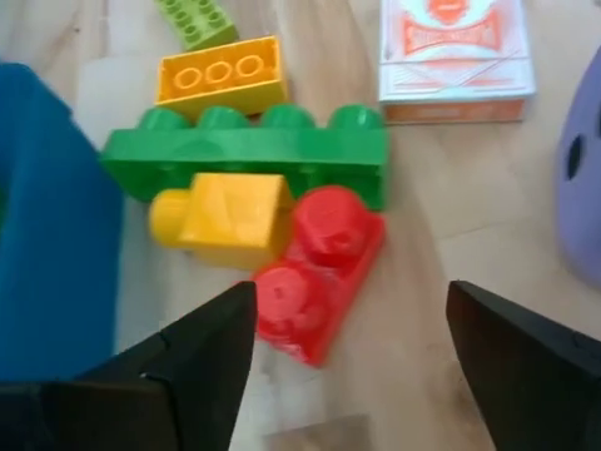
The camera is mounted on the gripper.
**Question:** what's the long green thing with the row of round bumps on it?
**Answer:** It's a green toy building brick with a single row of studs.

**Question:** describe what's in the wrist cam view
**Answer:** Black gripper fingers are over a wooden surface with red, yellow, green and orange toy bricks, a small white and orange box, and parts of a blue object and a purple object at the sides.

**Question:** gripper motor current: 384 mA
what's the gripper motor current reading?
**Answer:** The gripper motor current is 384 mA.

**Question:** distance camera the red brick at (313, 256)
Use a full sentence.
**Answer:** The scene depth at the red brick at (313, 256) is 5.7 inches.

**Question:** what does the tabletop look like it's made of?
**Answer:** light-coloured wood

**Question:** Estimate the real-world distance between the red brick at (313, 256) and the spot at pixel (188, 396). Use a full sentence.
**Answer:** A straight line from the red brick at (313, 256) to the spot at pixel (188, 396) would be 3.3 inches long.

